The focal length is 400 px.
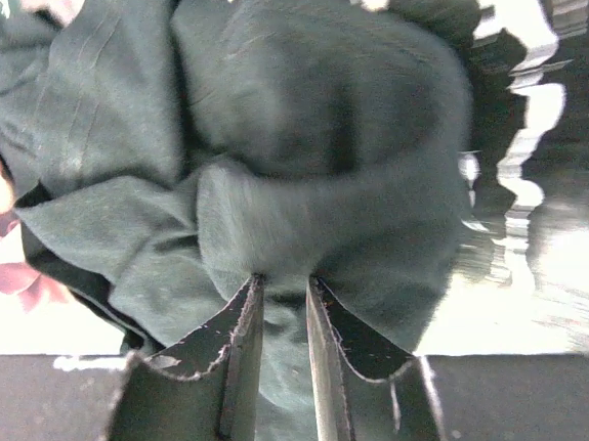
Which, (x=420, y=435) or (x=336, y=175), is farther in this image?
(x=336, y=175)

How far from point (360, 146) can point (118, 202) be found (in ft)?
0.341

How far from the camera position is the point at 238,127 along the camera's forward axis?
0.133m

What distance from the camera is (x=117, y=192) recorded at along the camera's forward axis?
162 mm

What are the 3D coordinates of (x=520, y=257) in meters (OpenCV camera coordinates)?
(0.065, 0.011, 0.115)

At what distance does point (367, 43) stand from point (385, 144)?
0.086ft

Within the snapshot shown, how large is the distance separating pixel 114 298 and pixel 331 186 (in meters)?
0.144

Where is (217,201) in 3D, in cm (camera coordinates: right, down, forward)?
(-2.6, -0.7, 13.6)

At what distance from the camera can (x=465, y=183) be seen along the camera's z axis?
11.1 cm

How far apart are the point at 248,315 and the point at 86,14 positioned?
127 millimetres

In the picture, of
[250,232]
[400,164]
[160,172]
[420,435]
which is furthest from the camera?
[160,172]

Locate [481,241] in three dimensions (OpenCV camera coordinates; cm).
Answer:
(5.6, 0.6, 11.9)

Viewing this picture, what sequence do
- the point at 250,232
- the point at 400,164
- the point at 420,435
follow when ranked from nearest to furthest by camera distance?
1. the point at 420,435
2. the point at 400,164
3. the point at 250,232

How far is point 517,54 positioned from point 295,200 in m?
0.065

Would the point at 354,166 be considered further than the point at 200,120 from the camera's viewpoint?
No

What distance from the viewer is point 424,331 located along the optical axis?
139mm

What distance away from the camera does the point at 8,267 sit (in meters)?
0.310

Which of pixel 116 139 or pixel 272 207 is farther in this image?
pixel 116 139

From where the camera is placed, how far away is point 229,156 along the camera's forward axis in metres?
0.139

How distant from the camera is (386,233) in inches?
4.77

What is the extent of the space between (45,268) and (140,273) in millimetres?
95

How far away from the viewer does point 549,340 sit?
0.123m

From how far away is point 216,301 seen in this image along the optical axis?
0.177 metres
